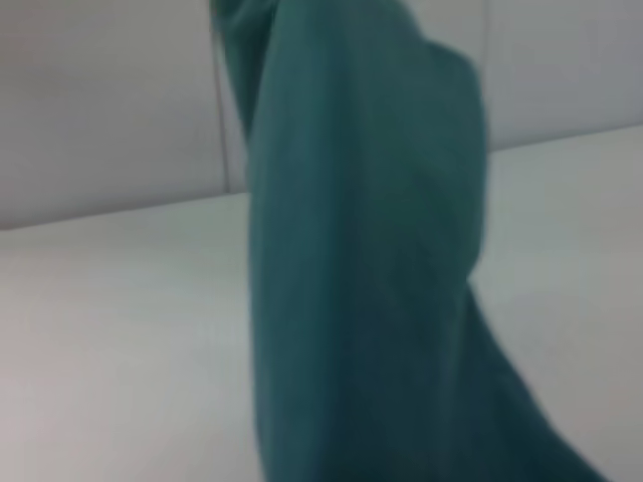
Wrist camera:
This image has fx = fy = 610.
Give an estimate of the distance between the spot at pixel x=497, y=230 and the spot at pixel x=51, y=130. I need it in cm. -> 45.0
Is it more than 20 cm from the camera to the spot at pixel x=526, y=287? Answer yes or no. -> Yes
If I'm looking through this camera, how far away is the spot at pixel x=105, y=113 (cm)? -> 62.4
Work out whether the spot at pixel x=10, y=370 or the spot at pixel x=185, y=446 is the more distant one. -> spot at pixel x=10, y=370
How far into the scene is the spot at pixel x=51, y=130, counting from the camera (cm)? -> 60.6
